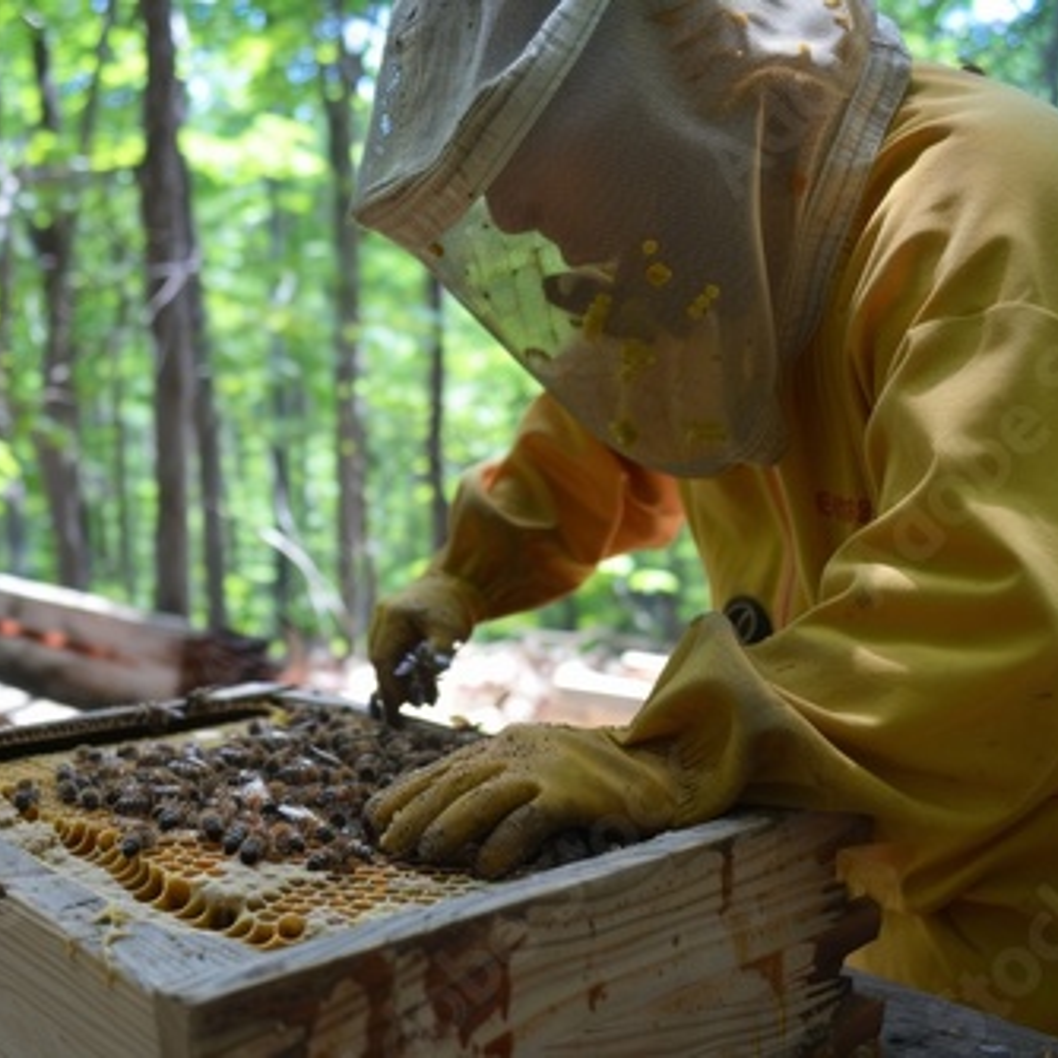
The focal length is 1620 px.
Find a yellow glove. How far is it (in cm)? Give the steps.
Pixel: (590, 771)
Edge pixels: (381, 847), (774, 704)
Apparent size = √((774 − 381)² + (847 − 704)²) = 418 px
Physical size ≈ 20.6 cm
Distance = focal length × physical size ÷ apparent size = 1620 × 20.6 ÷ 418 = 79.8 cm
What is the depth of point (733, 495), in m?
1.100
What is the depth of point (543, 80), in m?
0.883
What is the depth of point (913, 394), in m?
0.825
